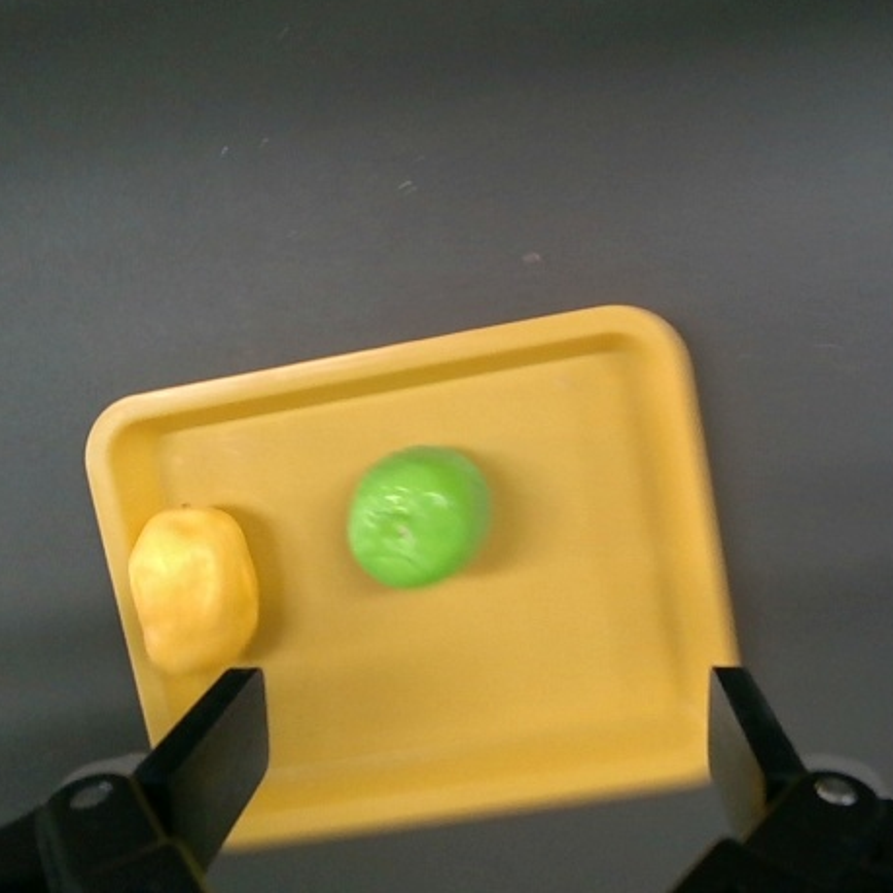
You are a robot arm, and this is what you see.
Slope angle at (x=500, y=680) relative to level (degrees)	0
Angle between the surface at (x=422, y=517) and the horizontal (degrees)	13
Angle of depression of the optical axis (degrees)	80
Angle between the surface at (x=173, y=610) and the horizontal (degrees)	6
